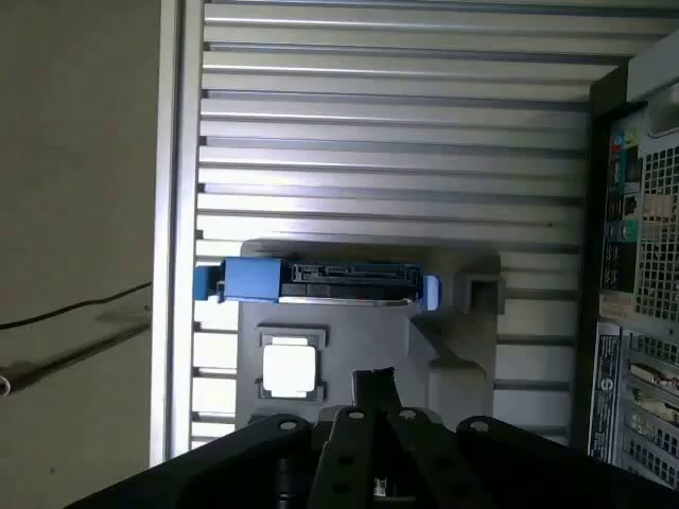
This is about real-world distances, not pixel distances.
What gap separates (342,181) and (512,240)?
151 millimetres

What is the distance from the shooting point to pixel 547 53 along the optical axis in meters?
0.352

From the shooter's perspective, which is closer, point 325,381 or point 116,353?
point 325,381

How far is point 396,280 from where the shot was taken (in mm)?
216

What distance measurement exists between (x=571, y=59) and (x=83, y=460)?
4.618ft

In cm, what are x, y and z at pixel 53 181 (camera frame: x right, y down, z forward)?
(-79.7, -21.9, 116.0)

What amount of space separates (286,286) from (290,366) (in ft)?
0.496

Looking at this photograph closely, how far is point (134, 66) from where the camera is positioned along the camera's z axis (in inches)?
45.31

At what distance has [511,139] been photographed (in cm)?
35.2

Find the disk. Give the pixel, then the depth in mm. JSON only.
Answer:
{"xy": [318, 282], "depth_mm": 213}

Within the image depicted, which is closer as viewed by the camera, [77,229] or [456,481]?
[456,481]

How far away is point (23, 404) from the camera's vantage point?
1.157m

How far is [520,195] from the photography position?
1.154 ft

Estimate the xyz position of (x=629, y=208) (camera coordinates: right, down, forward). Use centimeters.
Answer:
(21.1, -3.8, 30.2)

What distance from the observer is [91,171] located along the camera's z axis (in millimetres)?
1154

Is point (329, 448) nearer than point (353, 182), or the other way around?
point (329, 448)

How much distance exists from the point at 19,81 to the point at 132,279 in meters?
0.649

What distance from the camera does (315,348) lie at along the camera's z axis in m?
0.344
